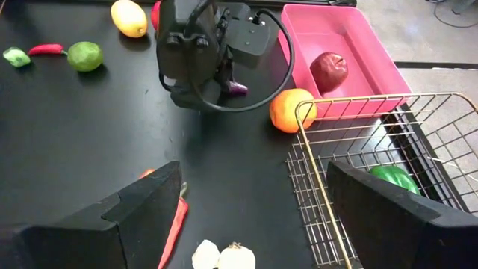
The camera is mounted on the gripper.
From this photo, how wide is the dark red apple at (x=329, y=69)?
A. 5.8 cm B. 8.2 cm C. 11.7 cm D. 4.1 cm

A. 5.8 cm

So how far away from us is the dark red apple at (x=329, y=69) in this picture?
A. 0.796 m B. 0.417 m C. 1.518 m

B. 0.417 m

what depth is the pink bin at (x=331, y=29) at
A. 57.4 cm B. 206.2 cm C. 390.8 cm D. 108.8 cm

A. 57.4 cm

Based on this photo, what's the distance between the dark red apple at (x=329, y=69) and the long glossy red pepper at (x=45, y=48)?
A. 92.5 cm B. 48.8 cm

B. 48.8 cm

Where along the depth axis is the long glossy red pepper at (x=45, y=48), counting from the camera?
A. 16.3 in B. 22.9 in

A. 16.3 in

